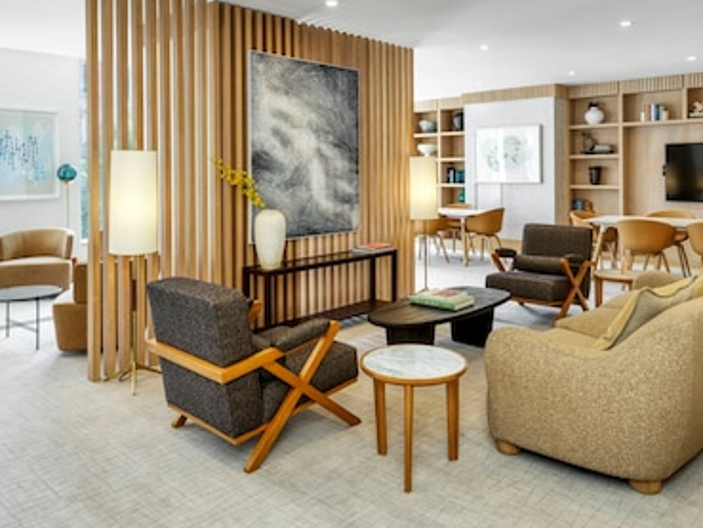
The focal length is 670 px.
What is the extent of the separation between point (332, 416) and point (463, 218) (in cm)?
679

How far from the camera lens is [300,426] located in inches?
143

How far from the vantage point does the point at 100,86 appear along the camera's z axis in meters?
4.42

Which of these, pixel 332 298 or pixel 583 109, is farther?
pixel 583 109

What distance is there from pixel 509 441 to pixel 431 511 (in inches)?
26.2

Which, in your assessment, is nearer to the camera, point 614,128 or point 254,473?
point 254,473

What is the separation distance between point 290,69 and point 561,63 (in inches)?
164

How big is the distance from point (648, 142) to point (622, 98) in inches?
30.5

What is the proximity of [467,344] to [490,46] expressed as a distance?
351 centimetres

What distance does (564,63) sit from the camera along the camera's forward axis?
27.1ft

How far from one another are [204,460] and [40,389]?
1.68m

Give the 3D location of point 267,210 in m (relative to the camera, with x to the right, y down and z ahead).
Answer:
(-0.66, -0.43, 5.29)

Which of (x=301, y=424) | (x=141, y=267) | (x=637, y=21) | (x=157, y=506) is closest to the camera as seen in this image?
(x=157, y=506)

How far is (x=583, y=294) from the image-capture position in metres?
6.54

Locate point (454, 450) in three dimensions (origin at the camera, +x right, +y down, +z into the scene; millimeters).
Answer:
(486, 876, 3157)

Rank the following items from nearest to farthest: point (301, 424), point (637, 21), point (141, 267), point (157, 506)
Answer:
point (157, 506) < point (301, 424) < point (141, 267) < point (637, 21)

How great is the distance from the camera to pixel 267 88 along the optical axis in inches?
216

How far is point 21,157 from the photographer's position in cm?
792

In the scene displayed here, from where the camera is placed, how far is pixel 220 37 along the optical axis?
5.17m

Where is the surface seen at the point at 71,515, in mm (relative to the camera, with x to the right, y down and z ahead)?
(-1122, 1008, 2733)

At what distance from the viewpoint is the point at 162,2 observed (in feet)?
15.5

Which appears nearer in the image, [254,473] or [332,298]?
[254,473]

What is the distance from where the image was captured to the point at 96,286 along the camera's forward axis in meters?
4.56
